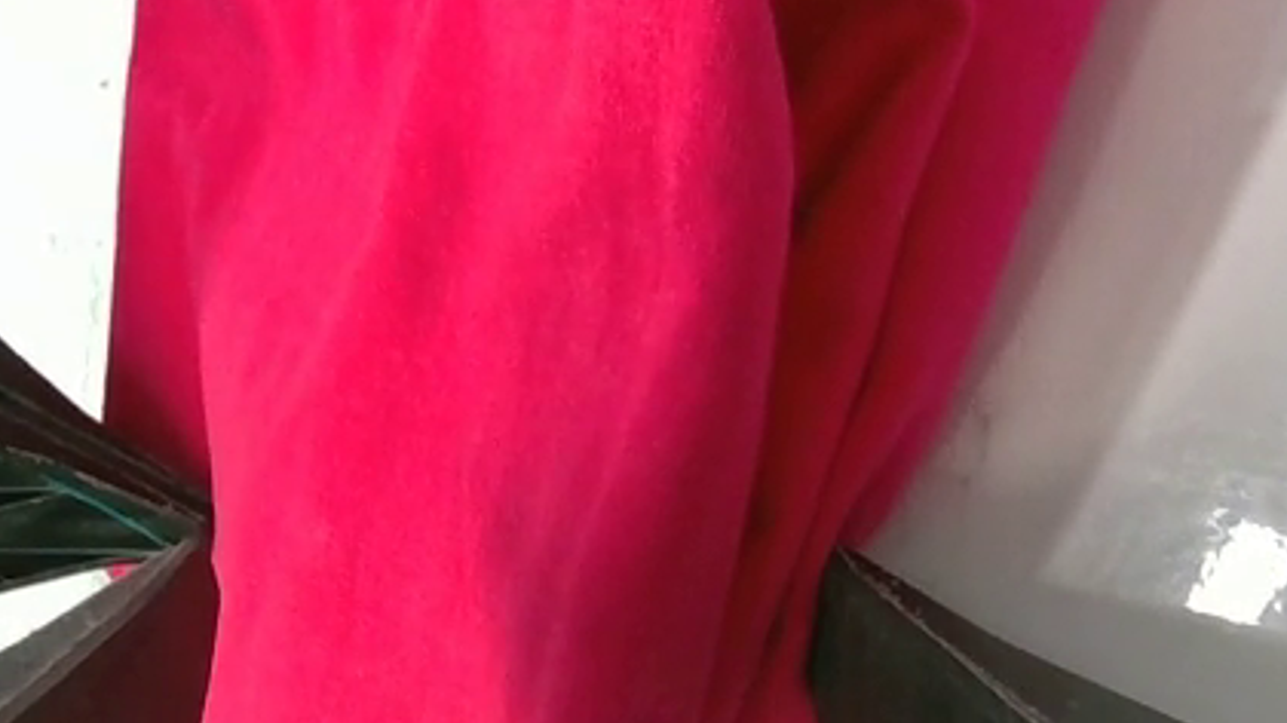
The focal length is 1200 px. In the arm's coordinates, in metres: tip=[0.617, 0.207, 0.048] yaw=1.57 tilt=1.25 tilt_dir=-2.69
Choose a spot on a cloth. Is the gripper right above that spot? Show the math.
Cloth: at (602, 75)
Where the gripper would land: (509, 574)
Gap right in the image ≈ 0.038 m
Gap up in the image ≈ 0.048 m
Image right, in the arm's axes = (cos(yaw), sin(yaw)) = (cos(1.57), sin(1.57)) = (0.001, 1.000)
Image up, in the arm's axes = (-sin(yaw), cos(yaw)) = (-1.000, 0.001)
Move = gap right * image right + gap up * image up = 0.038 * (0.001, 1.000) + 0.048 * (-1.000, 0.001) = (-0.048, 0.038) m
New position = tip + move = (0.617, 0.207) + (-0.048, 0.038) = (0.569, 0.245) m
Distance to move = sqrt((-0.048)^2 + 0.038^2) = 0.061 m
Lined up (within 0.02 m)? 0.061 >= 0.02, so no
